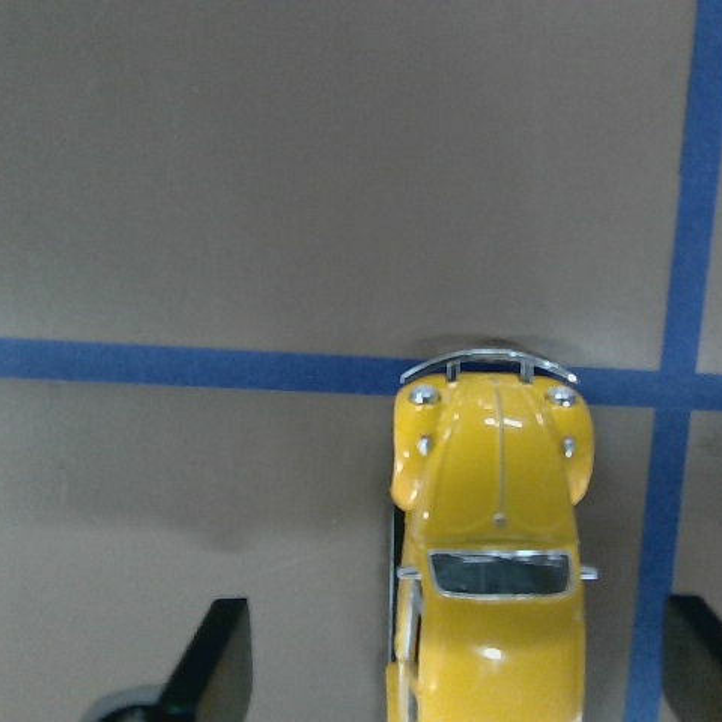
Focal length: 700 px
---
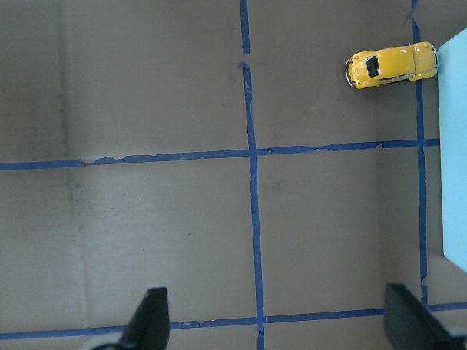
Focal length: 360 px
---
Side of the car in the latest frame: right.
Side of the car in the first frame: right.
